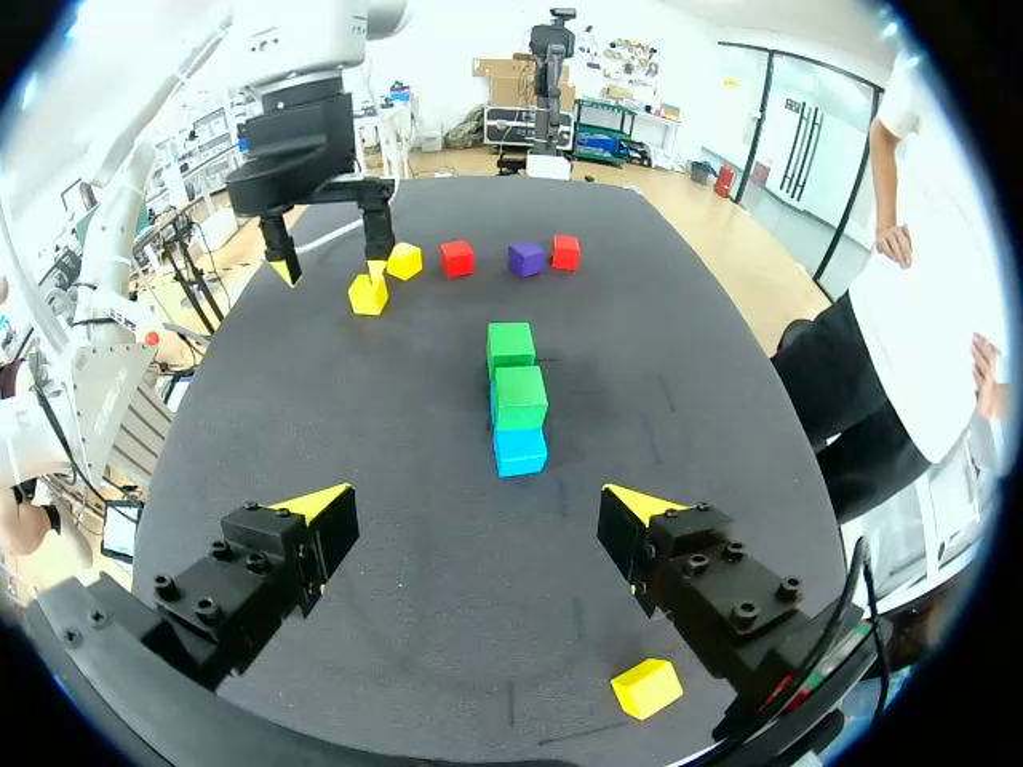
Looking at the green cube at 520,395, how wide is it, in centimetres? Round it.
Best guess: 3 cm.
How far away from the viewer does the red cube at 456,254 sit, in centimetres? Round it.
36 cm.
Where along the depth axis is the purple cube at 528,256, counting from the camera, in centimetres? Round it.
Maybe 36 cm.
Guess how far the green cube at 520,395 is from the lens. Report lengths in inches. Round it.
It's about 8 in away.
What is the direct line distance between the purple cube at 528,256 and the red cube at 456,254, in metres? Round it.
Best guess: 0.08 m.
